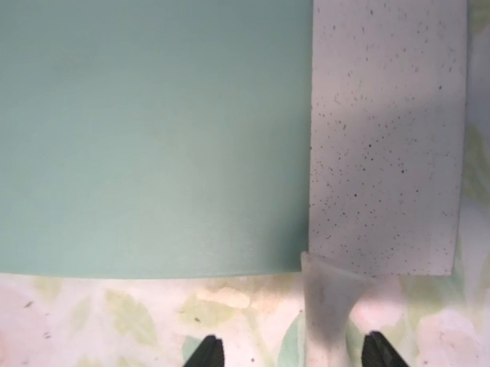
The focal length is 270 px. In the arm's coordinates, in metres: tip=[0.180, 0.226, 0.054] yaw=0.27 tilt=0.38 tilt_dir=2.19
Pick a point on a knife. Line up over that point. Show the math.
Knife: pixel (389, 107)
Where the gripper would land: (303, 288)
Offset right in the image ≈ 0.037 m
Offset up in the image ≈ 0.081 m
Image right, in the arm's axes = (cos(yaw), sin(yaw)) = (cos(0.27), sin(0.27)) = (0.964, 0.267)
Image up, in the arm's axes = (-sin(yaw), cos(yaw)) = (-0.267, 0.964)
Move = offset right × image right + offset up × image up = 0.037 × (0.964, 0.267) + 0.081 × (-0.267, 0.964) = (0.014, 0.088) m
Goal = tip + move = (0.180, 0.226) + (0.014, 0.088) = (0.194, 0.314) m
Distance to move = √(0.014² + 0.088²) = 0.089 m
Already lined up (within 0.02 m)? 0.089 ≥ 0.02, so no
